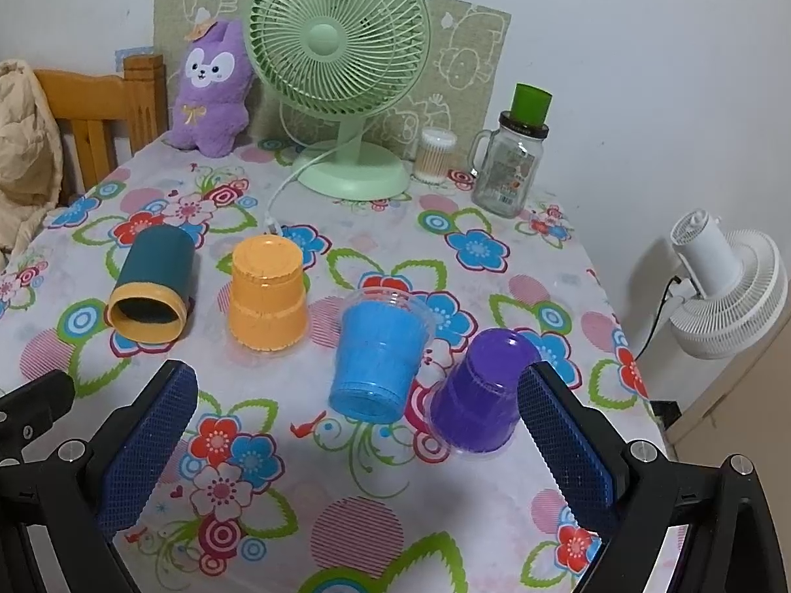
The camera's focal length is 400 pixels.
**To guide a person at the camera from the purple cup at (481, 397) to the orange cup at (267, 292), do I say go right or left?**
left

**Exchanging the purple cup at (481, 397) with the orange cup at (267, 292), does the purple cup at (481, 397) travel toward the image's left or right side?**
left

